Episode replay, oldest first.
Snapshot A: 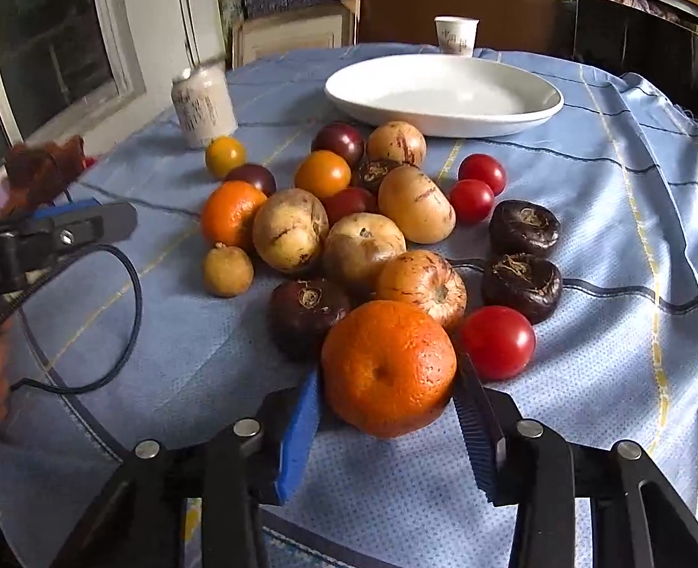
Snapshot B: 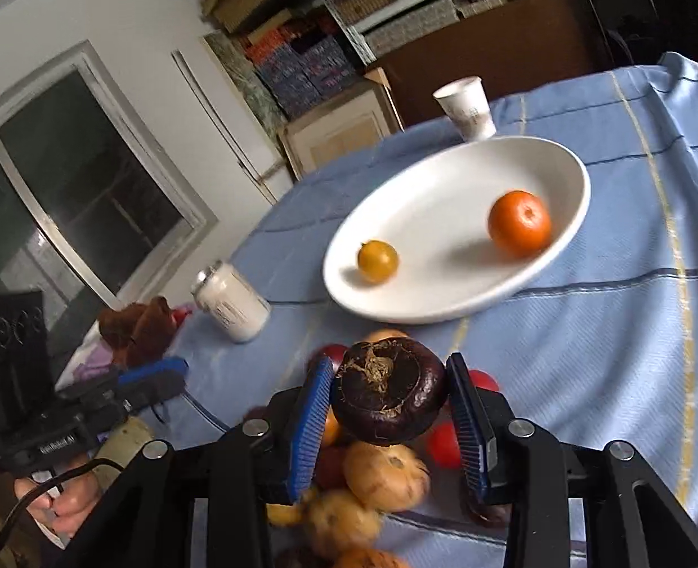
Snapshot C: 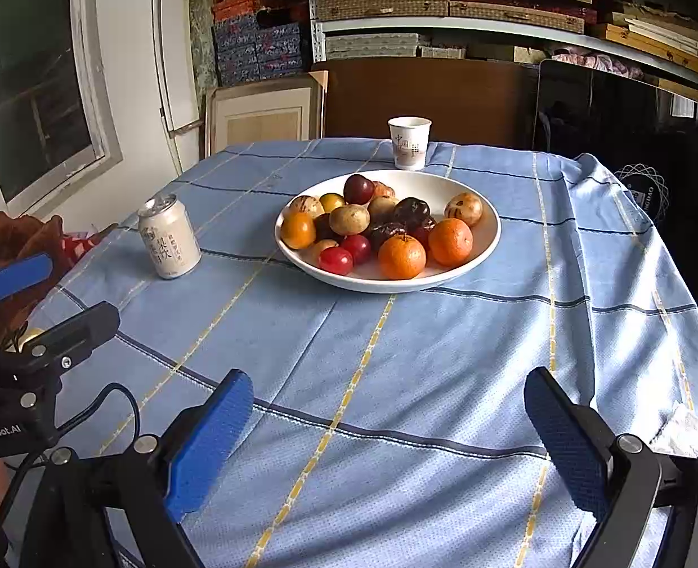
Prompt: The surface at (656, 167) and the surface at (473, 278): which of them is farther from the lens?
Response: The surface at (656, 167)

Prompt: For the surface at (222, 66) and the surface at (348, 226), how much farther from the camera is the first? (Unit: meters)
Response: 1.126 m

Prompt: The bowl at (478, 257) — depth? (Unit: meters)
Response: 0.308 m

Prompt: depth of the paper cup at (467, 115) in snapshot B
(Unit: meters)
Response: 0.419 m

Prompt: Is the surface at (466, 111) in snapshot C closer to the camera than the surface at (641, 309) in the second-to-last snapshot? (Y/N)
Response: N

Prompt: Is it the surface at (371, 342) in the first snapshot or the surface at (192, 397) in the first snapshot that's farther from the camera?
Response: The surface at (192, 397) in the first snapshot

